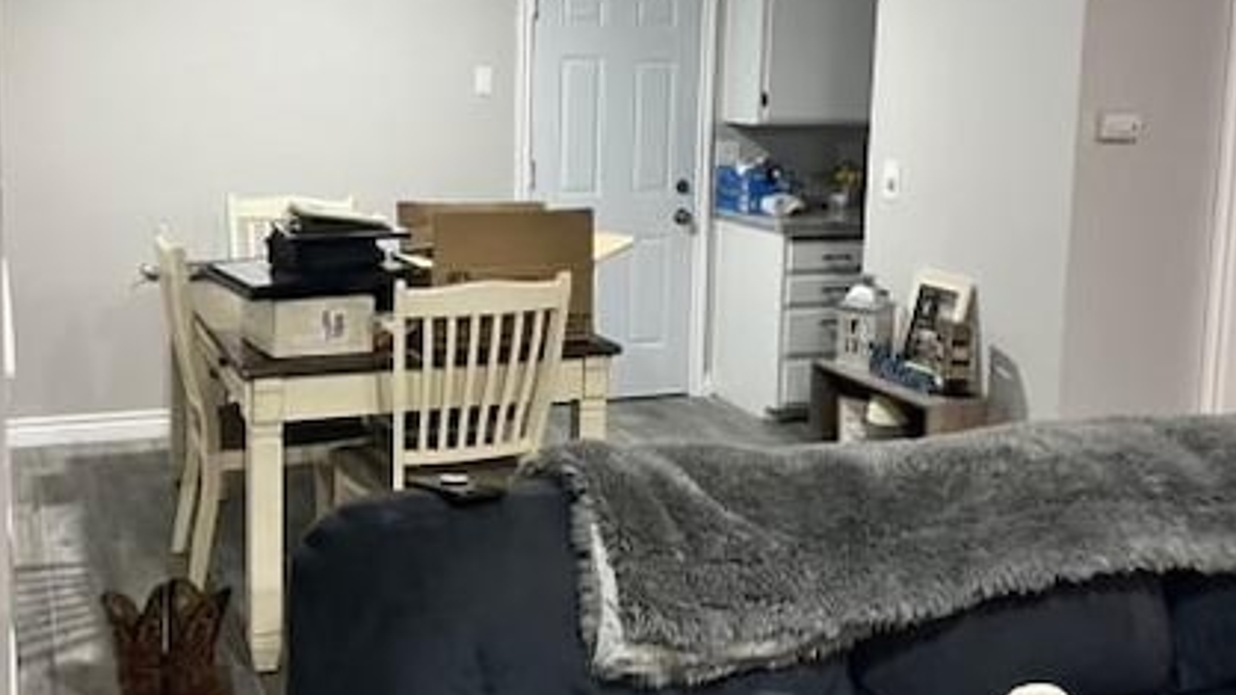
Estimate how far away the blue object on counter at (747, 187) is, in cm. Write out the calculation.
Opposite edges: (713, 187), (788, 187)
Actual span ≈ 32.0 cm
Span in the image = 788 - 713 = 75 px
Focal length ≈ 1350 px
Distance = focal length × actual span / span in the image = 1350 × 32.0 / 75 = 576.0 cm
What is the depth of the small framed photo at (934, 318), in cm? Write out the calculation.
Opposite edges: (936, 272), (936, 364)
Actual span ≈ 26.4 cm
Span in the image = 364 - 272 = 92 px
Distance = focal length × actual span / span in the image = 1350 × 26.4 / 92 = 387.4 cm
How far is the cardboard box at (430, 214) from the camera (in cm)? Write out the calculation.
Opposite edges: (395, 208), (546, 208)
Actual span ≈ 39.8 cm
Span in the image = 546 - 395 = 151 px
Distance = focal length × actual span / span in the image = 1350 × 39.8 / 151 = 355.8 cm
